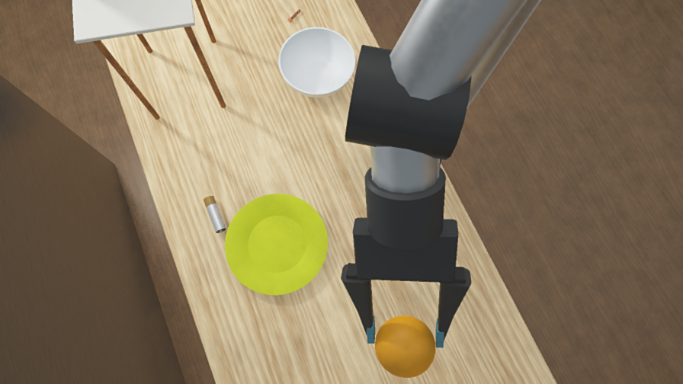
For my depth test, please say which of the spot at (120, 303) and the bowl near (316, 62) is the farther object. The spot at (120, 303)
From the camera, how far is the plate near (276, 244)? 86.5cm
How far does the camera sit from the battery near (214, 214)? 86.0cm
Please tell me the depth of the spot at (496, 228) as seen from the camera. 162.2cm
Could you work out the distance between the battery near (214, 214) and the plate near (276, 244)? 12.8cm
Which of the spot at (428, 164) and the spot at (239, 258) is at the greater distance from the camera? The spot at (239, 258)
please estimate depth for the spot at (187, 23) 66.4cm
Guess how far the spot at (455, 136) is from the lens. 35.0cm
